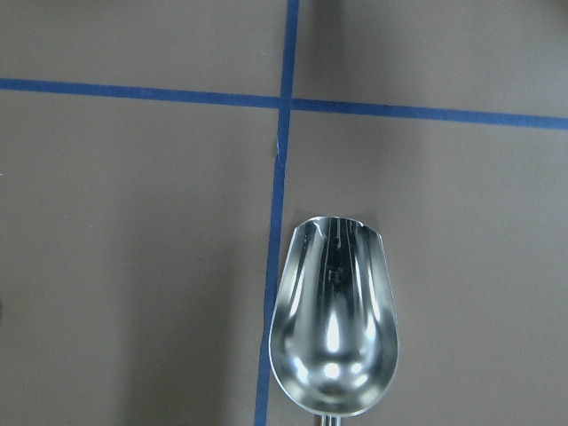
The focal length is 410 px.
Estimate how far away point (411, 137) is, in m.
0.355
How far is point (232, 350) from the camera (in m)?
0.351
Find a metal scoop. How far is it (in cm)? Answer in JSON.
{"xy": [334, 343], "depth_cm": 32.6}
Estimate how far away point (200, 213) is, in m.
0.355
